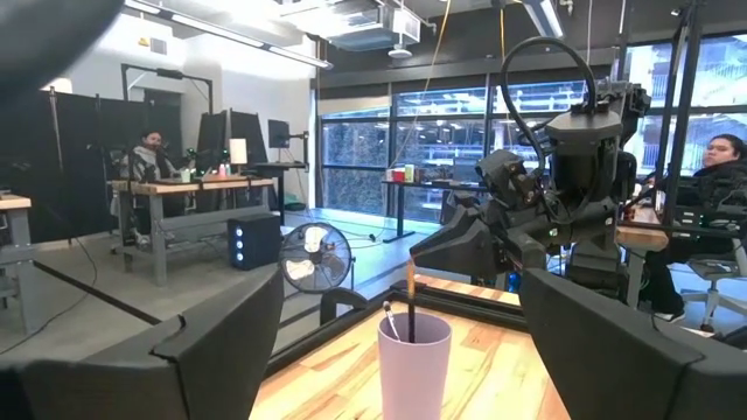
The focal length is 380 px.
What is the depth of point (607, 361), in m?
0.074
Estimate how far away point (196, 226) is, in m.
3.665
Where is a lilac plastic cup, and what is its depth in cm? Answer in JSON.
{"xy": [414, 364], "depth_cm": 36.1}
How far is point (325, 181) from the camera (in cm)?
593.8
